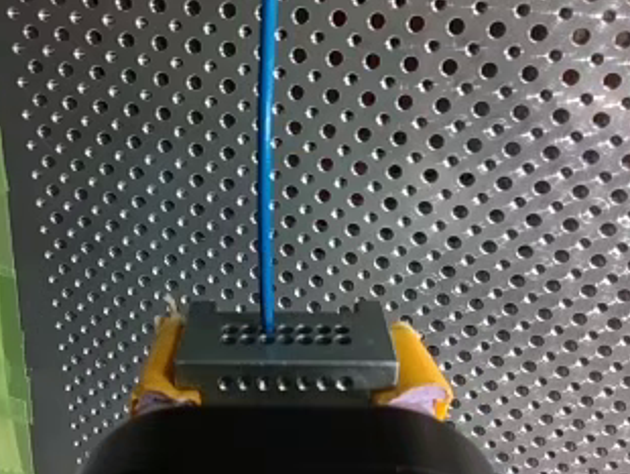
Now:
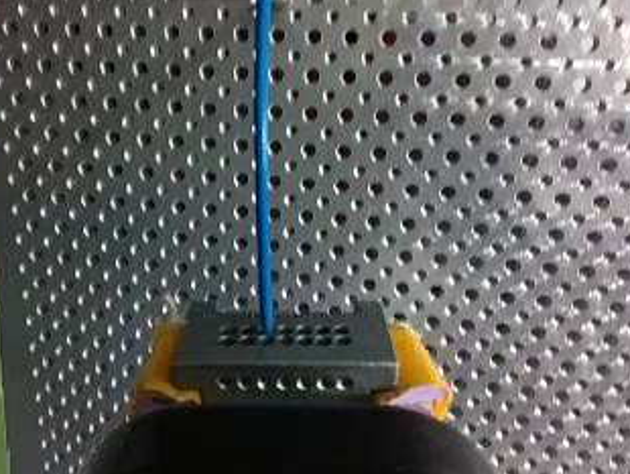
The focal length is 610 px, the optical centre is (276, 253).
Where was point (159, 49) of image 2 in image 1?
out of view
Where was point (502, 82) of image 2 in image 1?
out of view
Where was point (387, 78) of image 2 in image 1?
out of view
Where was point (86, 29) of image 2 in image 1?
out of view
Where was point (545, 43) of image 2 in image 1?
out of view
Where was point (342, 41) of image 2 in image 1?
out of view
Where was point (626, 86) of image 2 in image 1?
out of view
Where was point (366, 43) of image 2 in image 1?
out of view
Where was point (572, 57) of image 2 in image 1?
out of view
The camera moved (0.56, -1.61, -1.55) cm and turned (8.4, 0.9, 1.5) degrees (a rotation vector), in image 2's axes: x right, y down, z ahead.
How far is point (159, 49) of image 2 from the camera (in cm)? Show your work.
Same point in image 1: out of view, so can't triangulate
Estimated depth ≈ 35.2 cm
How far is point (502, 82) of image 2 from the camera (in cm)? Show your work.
Same point in image 1: out of view, so can't triangulate
Estimated depth ≈ 32.4 cm
